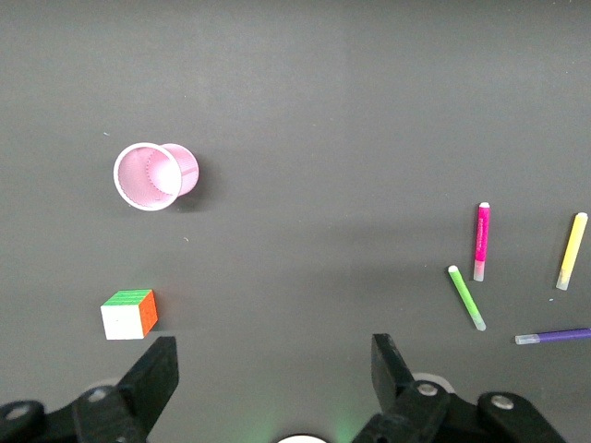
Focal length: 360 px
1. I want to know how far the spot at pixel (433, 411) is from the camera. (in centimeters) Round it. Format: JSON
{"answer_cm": 10}
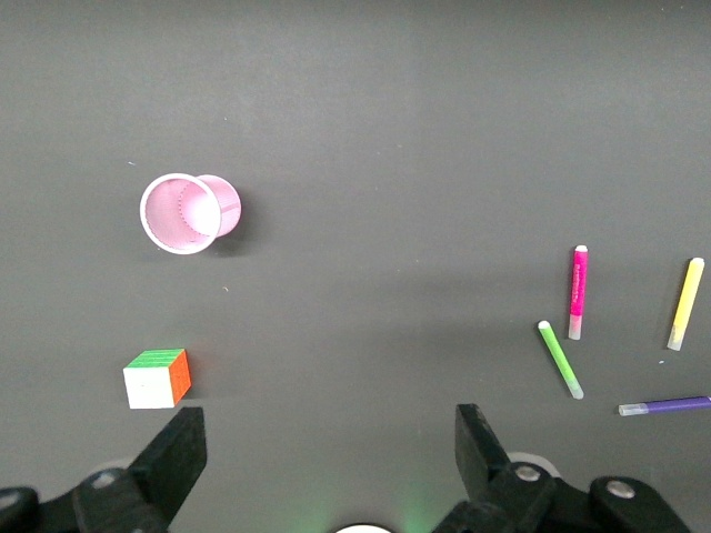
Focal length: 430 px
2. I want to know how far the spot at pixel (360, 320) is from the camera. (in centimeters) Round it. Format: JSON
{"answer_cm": 61}
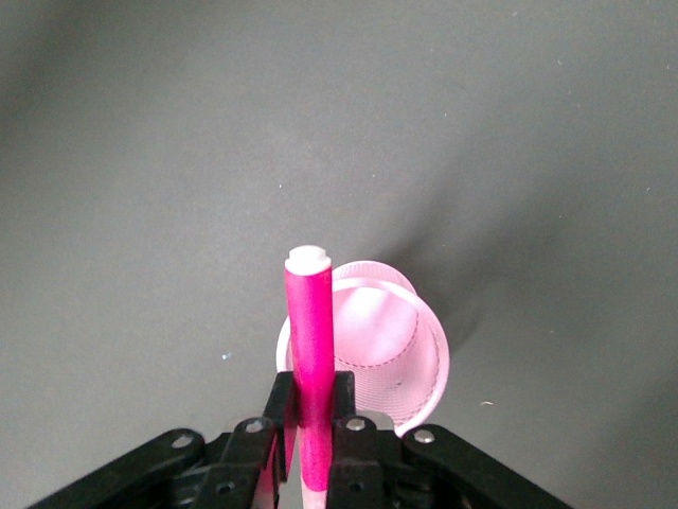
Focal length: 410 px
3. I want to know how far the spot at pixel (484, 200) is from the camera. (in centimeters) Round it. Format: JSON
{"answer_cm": 29}
